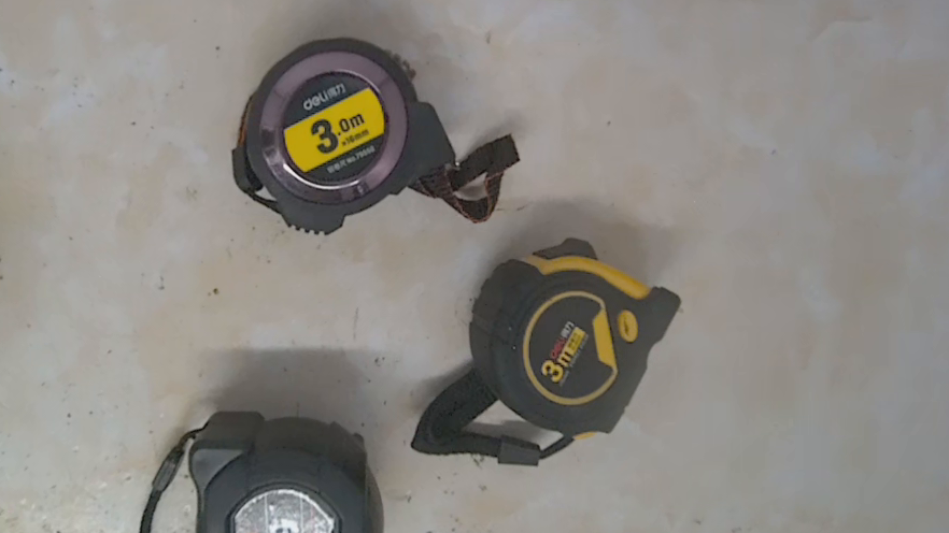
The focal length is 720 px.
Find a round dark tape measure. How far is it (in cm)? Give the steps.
Location: (565, 323)
Edges: (470, 330), (623, 411)
Span in the image = sqrt((623 - 470)^2 + (411 - 330)^2) = 173 px
Physical span: about 6.2 cm
Depth = focal length * physical span / span in the image = 720 * 6.2 / 173 = 25.8 cm
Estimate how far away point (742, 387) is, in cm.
30.3
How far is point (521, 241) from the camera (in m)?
0.289
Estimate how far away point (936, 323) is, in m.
0.311
